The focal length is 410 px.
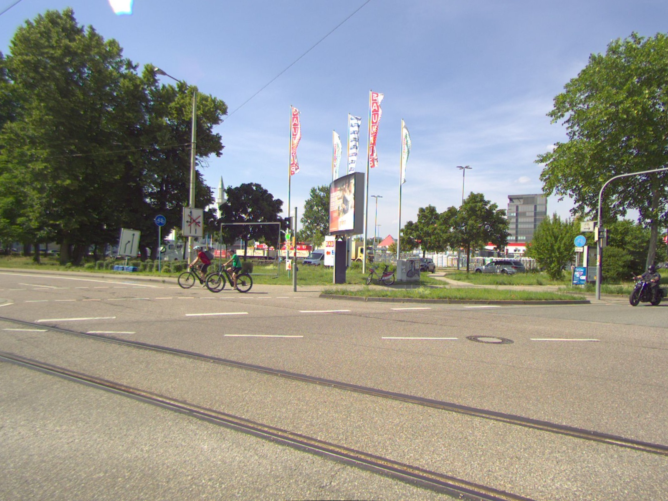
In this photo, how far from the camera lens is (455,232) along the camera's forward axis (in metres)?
35.8

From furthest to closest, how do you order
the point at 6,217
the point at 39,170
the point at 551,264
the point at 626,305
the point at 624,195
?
the point at 6,217
the point at 39,170
the point at 551,264
the point at 624,195
the point at 626,305

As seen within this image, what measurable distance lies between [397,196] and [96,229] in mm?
28638

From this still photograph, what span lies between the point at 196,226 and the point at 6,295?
11.8m

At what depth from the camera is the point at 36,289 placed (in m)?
15.0

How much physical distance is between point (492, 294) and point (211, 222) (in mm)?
34237

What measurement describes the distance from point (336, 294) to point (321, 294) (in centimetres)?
66

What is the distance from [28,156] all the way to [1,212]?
18.8ft

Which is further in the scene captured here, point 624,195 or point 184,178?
point 184,178

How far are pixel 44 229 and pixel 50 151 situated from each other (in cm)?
653

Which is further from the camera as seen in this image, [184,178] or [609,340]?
[184,178]

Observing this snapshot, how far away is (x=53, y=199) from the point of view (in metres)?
35.9

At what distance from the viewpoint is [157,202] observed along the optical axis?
4032 cm

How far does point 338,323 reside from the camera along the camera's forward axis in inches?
354

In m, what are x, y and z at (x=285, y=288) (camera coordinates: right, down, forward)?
(-2.11, 1.57, 17.78)

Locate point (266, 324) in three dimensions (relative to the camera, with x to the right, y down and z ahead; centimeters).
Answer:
(-140, 149, 857)

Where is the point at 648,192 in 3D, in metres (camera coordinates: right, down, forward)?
(17.05, -3.03, 22.25)

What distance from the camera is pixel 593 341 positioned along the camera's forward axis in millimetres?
7709

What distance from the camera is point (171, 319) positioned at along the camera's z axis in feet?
29.6

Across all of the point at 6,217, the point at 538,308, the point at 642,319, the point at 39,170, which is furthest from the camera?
the point at 6,217

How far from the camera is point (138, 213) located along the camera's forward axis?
39810mm

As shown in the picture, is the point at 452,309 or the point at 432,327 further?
the point at 452,309

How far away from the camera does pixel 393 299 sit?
14838 millimetres
